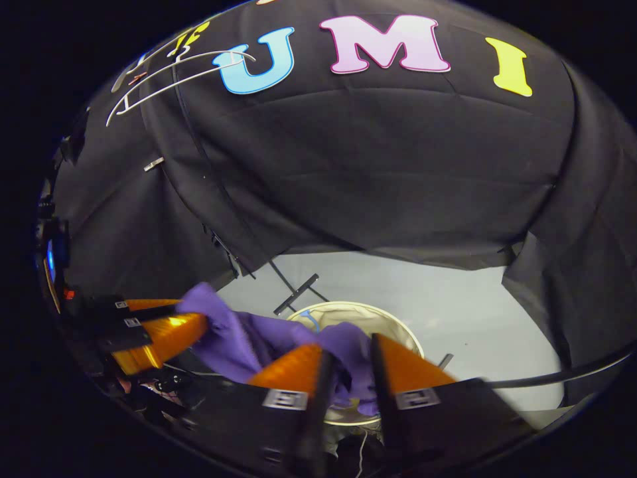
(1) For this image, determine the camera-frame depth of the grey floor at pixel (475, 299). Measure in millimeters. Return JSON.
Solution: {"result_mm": 798}
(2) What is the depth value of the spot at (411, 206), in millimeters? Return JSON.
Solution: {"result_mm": 729}
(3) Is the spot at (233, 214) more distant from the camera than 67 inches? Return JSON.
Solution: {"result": false}
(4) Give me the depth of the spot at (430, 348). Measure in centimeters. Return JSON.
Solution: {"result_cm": 74.8}
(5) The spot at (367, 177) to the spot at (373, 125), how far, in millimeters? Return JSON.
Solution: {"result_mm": 209}
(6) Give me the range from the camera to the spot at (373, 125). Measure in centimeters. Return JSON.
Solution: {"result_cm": 52.6}
